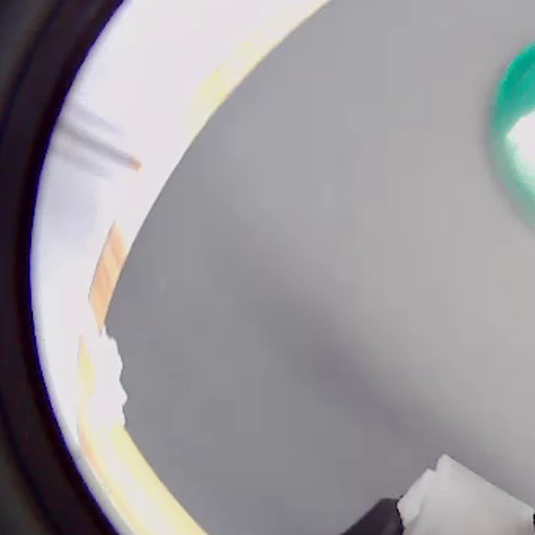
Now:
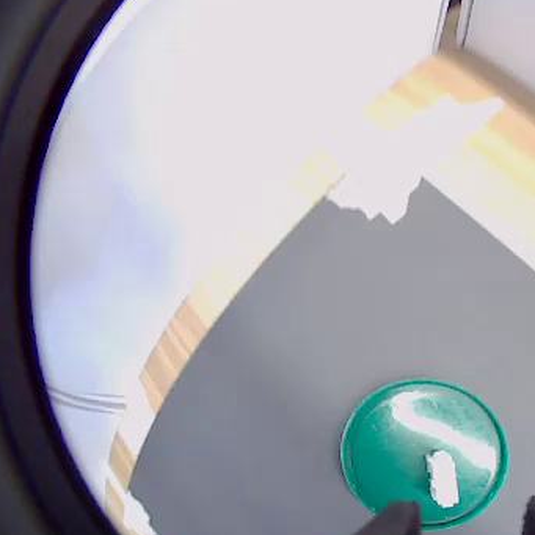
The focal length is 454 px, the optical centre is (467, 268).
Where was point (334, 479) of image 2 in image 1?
[464, 173]
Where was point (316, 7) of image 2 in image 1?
out of view
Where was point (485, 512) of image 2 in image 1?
out of view
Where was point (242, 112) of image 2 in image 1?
out of view
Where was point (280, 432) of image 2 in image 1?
[387, 113]
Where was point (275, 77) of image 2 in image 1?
out of view
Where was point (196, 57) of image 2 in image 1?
out of view
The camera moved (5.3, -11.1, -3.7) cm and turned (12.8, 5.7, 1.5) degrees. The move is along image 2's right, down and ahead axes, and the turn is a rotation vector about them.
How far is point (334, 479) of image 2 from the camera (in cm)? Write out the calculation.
In image 1: (464, 173)
Lens distortion: too large to triangulate
Estimated depth ~ 20.0 cm
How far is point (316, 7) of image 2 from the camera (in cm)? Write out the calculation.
In image 1: out of view, so can't triangulate
Estimated depth ~ 15.2 cm
